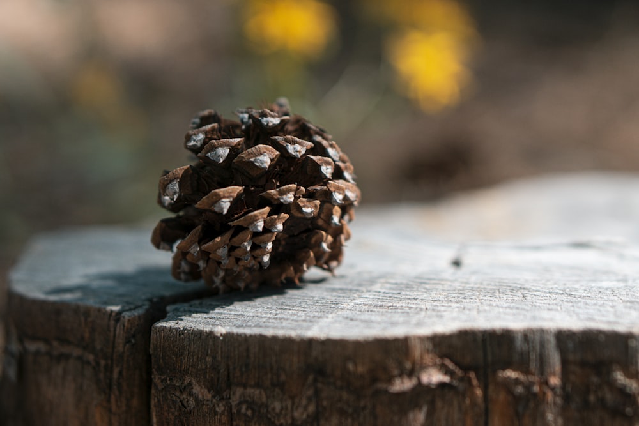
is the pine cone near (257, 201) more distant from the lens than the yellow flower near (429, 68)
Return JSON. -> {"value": false}
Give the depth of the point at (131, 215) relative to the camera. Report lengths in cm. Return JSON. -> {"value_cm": 56.5}
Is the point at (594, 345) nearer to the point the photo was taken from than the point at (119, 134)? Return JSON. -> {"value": true}
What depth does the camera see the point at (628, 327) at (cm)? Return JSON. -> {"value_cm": 21.6}
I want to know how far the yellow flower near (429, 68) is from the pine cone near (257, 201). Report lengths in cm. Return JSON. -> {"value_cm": 25.1}
